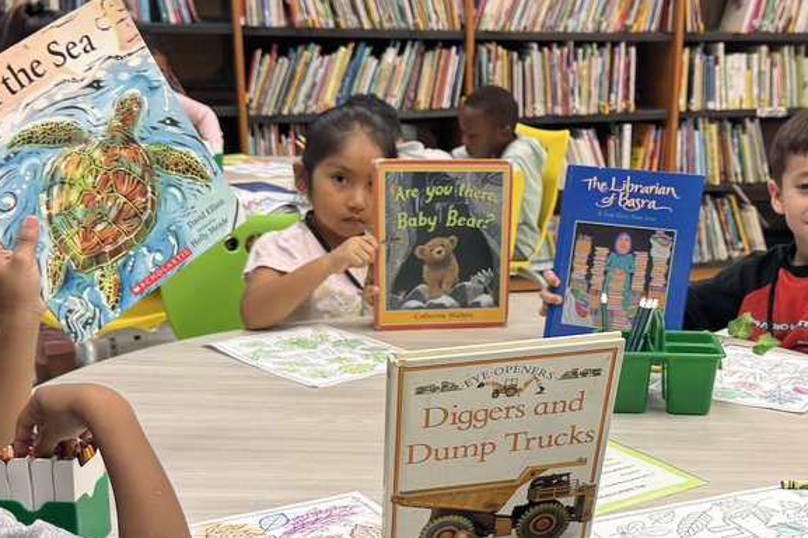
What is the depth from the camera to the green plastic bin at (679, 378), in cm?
165.2
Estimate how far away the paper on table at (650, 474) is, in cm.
141.8
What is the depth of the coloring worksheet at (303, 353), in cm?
194.7
